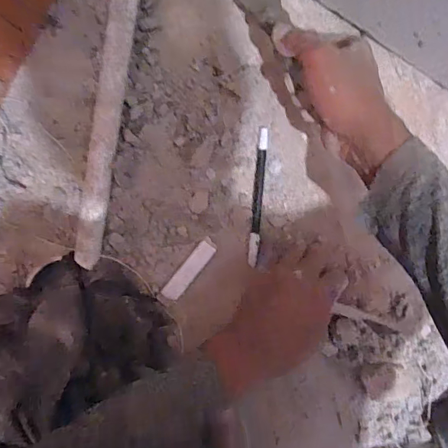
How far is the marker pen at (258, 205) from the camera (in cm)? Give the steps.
Edges: (263, 127), (252, 267)
True size across the line of sight: about 15.0 cm
Size in the image = sqrt((263 - 252)^2 + (267 - 127)^2) = 140 px
Focal length: about 420 px
Distance from the camera = focal length * true size / size in the image = 420 * 15.0 / 140 = 45.0 cm
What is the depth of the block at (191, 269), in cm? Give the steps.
Edges: (212, 242), (166, 298)
True size across the line of sight: about 7.9 cm
Size in the image = sqrt((212 - 166)^2 + (298 - 242)^2) = 72 px
Distance from the camera = focal length * true size / size in the image = 420 * 7.9 / 72 = 46.1 cm
